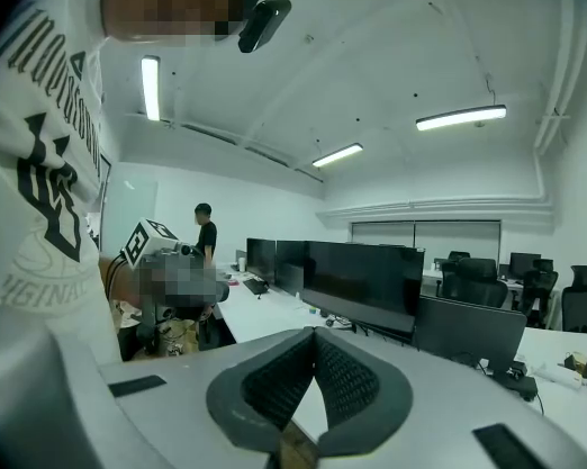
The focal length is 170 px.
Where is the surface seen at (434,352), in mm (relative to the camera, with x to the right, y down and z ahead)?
(581, 496, 470)

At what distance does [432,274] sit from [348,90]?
11.221ft

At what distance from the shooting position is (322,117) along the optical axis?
2.817 m

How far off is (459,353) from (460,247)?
3354mm

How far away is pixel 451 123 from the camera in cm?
142.0

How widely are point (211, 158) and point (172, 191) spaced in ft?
3.659

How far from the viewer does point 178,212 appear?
118.31 inches

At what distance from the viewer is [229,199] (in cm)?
360.7

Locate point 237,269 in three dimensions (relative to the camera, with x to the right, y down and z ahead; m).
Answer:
(-0.791, 0.484, 2.340)

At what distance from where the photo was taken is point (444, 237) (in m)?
2.716

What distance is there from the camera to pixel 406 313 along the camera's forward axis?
0.505m

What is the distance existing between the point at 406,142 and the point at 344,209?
2124mm

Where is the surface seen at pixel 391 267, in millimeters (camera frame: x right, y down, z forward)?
(368, 121, 565)

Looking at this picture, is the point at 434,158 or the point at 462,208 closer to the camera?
the point at 462,208

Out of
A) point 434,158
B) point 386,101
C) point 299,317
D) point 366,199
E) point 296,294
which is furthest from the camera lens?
point 366,199

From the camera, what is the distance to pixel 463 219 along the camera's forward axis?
7.880 ft

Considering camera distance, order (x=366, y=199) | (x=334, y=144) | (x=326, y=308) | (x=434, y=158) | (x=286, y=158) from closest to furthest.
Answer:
1. (x=326, y=308)
2. (x=434, y=158)
3. (x=334, y=144)
4. (x=366, y=199)
5. (x=286, y=158)

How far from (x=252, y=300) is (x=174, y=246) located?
3.541ft

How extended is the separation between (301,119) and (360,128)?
114.2cm

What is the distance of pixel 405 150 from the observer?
114.72 inches

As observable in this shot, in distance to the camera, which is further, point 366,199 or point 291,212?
point 291,212

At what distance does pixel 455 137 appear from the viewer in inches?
83.80

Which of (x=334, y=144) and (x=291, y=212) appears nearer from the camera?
(x=334, y=144)
